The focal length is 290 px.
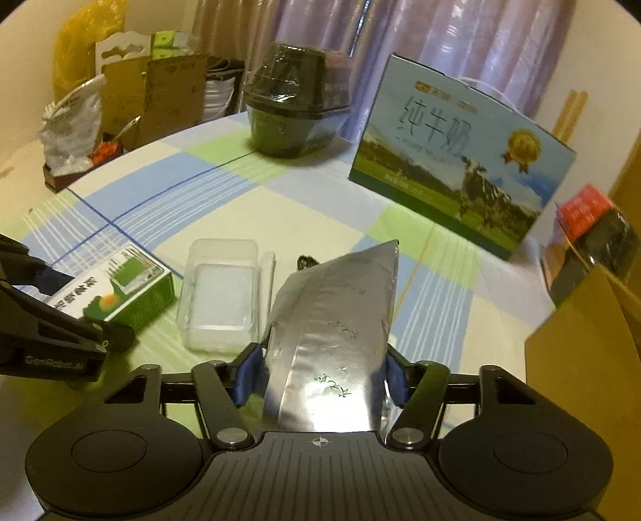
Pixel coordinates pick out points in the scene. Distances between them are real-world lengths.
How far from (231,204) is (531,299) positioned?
1.341ft

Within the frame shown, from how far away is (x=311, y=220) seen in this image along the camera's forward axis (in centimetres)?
33.3

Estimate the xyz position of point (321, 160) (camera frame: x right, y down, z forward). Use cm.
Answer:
(0.3, -18.7, 45.4)

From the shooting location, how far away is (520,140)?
28.1cm

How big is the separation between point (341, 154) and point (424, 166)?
17.8 cm

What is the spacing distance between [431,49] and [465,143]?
3.373ft

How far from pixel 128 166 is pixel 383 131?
13.73 inches

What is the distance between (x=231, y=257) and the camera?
0.249 m

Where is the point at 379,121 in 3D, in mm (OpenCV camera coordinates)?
(79, -205, 352)

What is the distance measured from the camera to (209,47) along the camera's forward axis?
1.258 metres

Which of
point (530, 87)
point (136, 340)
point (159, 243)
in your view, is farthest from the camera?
point (530, 87)

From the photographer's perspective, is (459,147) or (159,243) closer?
(159,243)

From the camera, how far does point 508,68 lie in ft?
2.643

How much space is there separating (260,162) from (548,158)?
0.393 metres

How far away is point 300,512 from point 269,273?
0.232m

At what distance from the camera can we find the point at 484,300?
31.2 centimetres

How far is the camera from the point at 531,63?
28.96 inches

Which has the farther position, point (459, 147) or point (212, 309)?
point (459, 147)

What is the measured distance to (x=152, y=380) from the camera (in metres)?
0.076

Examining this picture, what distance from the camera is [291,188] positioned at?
370 mm

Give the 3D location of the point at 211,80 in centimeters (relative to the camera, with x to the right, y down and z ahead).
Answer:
(-47.6, -86.7, 105.6)

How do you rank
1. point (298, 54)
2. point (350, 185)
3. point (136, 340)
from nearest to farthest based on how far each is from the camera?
1. point (136, 340)
2. point (298, 54)
3. point (350, 185)

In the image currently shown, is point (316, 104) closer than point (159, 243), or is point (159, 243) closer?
point (159, 243)
